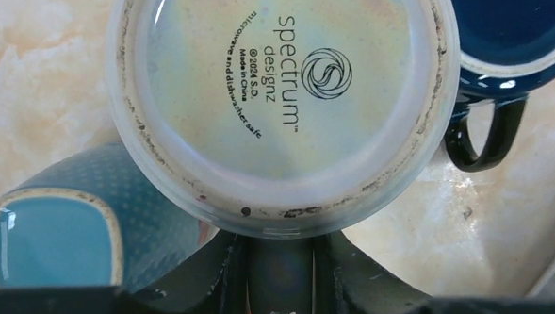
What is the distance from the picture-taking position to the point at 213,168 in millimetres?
97

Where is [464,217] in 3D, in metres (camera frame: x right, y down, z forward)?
(0.112, 0.036, 0.241)

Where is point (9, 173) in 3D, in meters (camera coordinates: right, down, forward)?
(-0.163, 0.010, 0.247)

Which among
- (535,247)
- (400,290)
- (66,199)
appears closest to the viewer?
(400,290)

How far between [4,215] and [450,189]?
8.76 inches

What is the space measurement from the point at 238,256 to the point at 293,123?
35 millimetres

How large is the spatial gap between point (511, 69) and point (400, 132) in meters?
0.089

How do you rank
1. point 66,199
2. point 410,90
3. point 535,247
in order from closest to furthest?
1. point 410,90
2. point 66,199
3. point 535,247

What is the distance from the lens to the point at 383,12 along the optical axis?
95mm

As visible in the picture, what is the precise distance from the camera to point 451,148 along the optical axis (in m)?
0.226

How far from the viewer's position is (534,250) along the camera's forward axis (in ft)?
0.791

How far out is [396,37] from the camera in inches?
3.74

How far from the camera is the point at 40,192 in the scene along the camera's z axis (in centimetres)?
14.2

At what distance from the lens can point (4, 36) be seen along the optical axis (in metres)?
0.244

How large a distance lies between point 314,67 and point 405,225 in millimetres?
173

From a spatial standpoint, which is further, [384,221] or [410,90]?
[384,221]

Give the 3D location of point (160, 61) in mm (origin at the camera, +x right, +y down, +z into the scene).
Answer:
(-28, -23, 97)

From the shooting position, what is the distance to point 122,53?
9.7 cm

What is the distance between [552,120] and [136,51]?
0.242 m

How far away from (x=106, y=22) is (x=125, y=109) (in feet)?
0.566

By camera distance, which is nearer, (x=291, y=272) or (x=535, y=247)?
(x=291, y=272)

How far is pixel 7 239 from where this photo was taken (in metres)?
0.142
